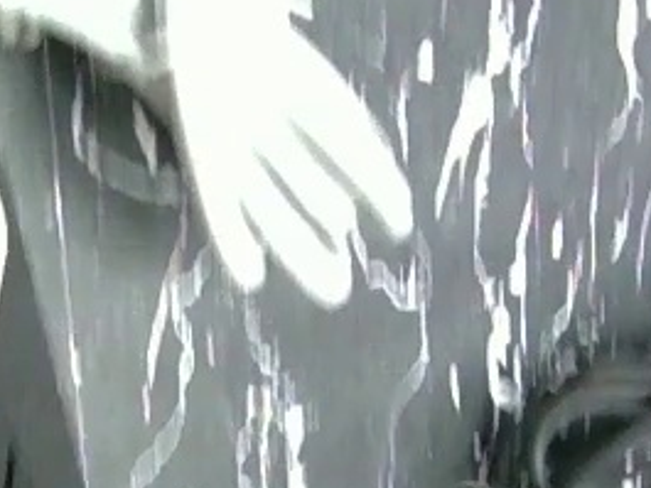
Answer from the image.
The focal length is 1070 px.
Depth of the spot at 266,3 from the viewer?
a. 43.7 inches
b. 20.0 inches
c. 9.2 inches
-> c. 9.2 inches
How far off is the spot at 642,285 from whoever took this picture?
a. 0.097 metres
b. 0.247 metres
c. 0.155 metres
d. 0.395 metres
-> d. 0.395 metres
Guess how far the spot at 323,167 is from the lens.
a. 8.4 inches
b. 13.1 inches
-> a. 8.4 inches
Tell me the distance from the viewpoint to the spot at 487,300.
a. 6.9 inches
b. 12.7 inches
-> b. 12.7 inches
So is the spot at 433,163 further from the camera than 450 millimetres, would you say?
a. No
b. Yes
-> a. No
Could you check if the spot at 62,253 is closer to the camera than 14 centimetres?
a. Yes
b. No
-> b. No
